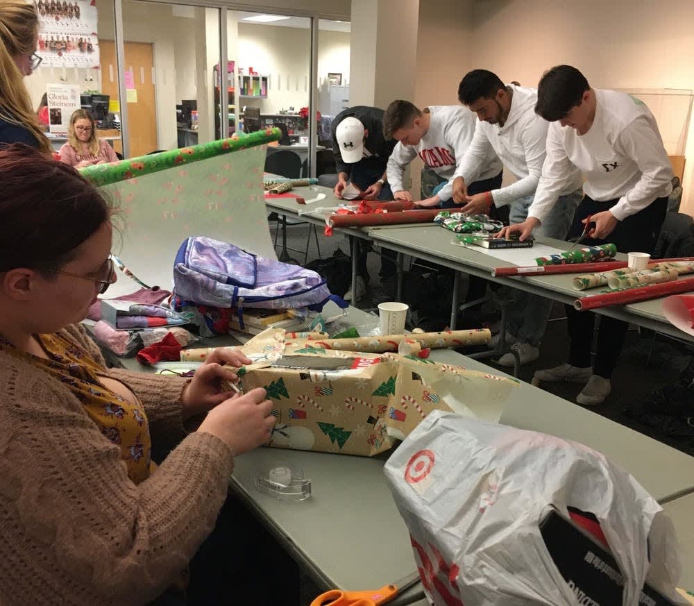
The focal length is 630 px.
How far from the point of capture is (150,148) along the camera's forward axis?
7016mm

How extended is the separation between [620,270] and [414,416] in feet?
4.50

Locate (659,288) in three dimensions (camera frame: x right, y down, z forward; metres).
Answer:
(1.02, -0.05, 2.07)

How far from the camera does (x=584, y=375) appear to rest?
3.17m

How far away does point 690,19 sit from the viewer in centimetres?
528

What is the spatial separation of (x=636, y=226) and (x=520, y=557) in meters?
2.47

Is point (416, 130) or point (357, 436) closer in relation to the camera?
point (357, 436)

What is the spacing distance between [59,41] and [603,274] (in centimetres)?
549

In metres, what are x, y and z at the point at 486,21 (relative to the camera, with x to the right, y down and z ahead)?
(1.61, -3.24, 7.27)

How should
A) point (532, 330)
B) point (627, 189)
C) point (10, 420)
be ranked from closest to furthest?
1. point (10, 420)
2. point (627, 189)
3. point (532, 330)

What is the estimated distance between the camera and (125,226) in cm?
205

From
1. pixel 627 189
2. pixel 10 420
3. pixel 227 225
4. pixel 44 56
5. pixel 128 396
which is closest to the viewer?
pixel 10 420

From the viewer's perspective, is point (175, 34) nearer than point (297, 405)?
No

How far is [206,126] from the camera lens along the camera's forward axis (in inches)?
281

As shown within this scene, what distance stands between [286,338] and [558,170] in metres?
1.95

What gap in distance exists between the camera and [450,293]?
12.2 ft

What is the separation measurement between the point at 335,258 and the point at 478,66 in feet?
14.0

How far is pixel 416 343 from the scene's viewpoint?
5.00ft

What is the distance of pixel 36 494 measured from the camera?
0.72 m

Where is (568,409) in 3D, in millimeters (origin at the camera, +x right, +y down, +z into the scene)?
(488, 234, 1395)

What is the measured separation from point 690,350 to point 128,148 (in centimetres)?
541

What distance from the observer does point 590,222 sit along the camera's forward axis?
9.10ft

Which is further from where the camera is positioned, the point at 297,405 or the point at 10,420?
the point at 297,405
